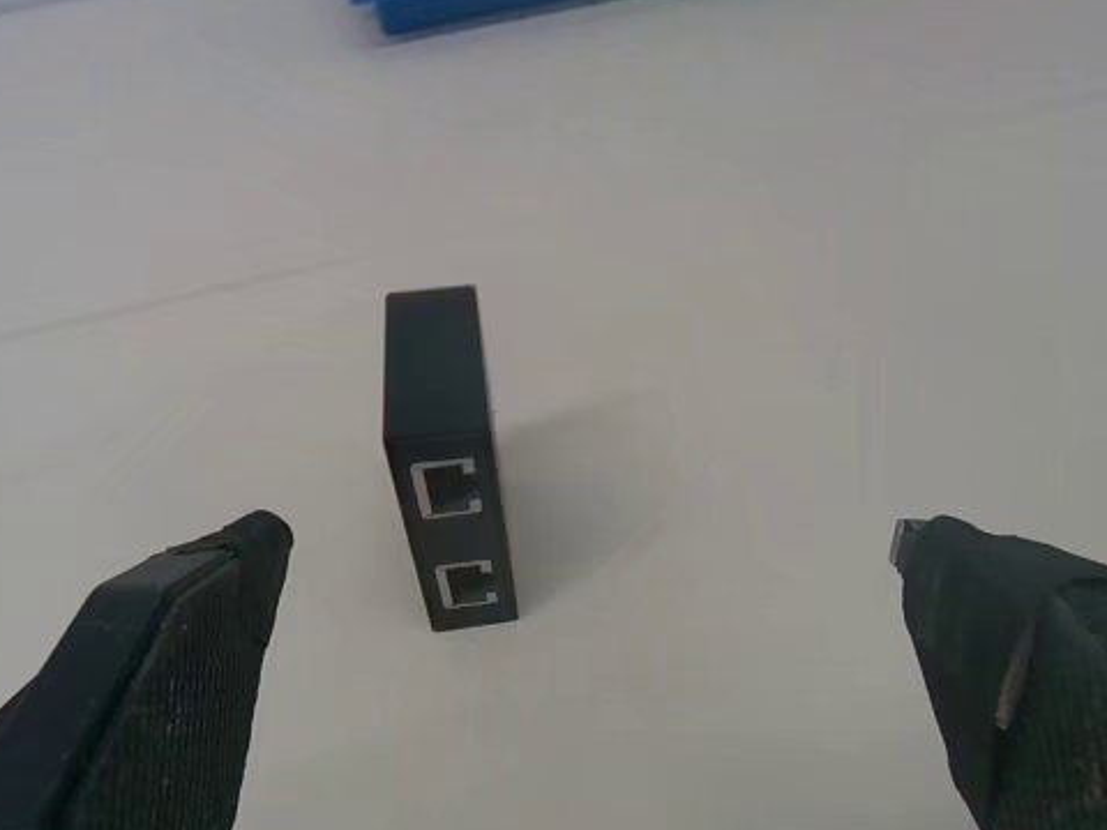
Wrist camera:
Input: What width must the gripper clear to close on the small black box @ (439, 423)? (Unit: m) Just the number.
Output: 0.019
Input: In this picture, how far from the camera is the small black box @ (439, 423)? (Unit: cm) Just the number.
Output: 16.0
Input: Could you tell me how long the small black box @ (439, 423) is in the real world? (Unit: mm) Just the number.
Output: 68
